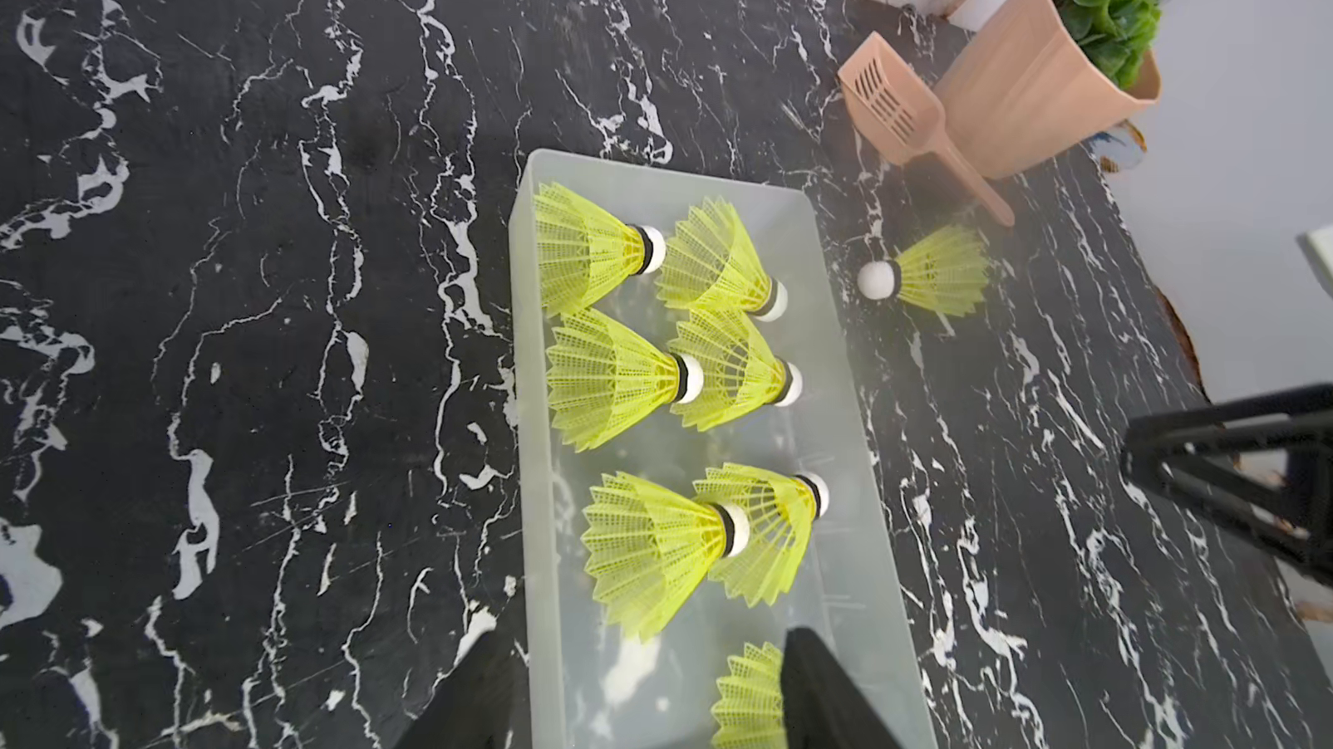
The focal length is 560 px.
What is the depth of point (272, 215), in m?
0.27
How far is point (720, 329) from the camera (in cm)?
29.7
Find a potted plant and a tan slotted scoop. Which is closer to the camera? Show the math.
Potted plant: pixel (1053, 73), depth ≈ 41.7 cm
Tan slotted scoop: pixel (897, 115), depth ≈ 49.2 cm
Compare the depths: 41.7 < 49.2
Answer: potted plant
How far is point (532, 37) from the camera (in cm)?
36.4
